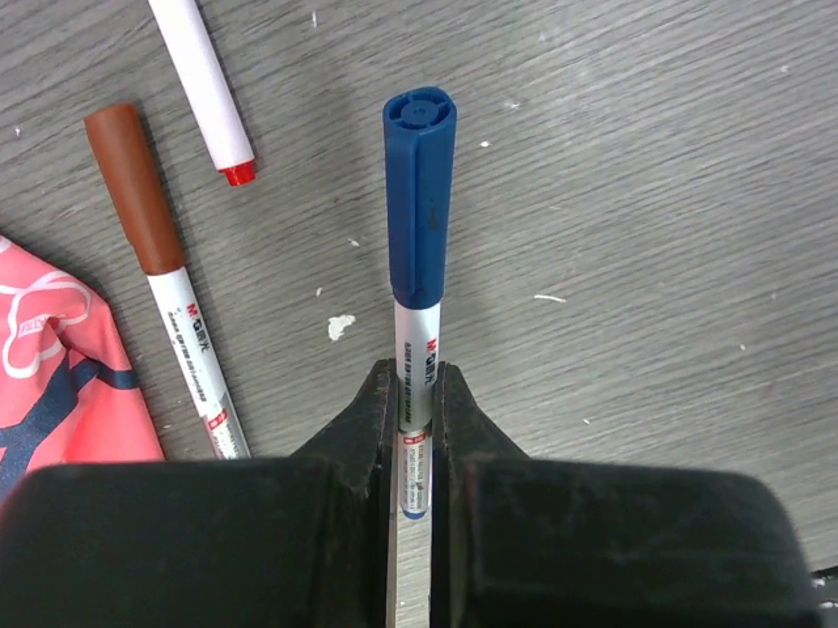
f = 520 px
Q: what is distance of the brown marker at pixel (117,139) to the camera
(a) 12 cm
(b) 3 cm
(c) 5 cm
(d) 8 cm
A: a
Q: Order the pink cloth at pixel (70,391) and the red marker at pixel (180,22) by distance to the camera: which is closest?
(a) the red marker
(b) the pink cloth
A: a
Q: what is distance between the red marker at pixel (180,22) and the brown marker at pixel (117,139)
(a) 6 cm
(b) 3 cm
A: b
